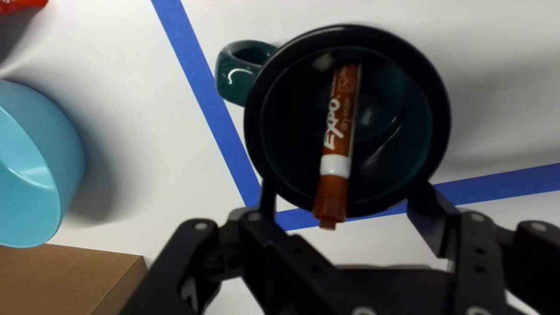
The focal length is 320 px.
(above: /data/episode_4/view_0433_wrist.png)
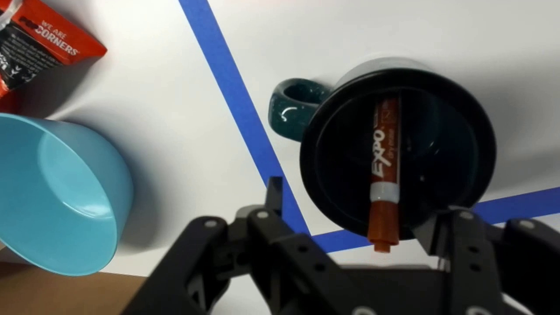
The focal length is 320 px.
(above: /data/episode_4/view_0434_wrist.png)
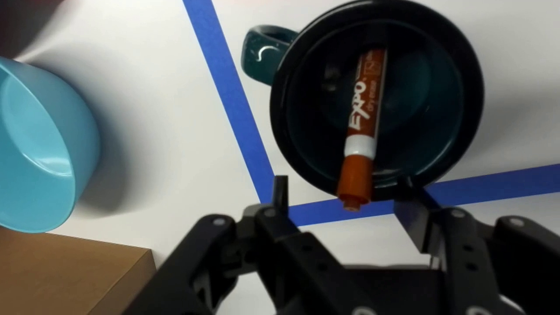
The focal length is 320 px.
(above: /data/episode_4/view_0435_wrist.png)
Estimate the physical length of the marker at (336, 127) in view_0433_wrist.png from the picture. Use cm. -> 10
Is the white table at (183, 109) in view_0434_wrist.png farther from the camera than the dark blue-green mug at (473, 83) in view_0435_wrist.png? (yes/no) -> yes
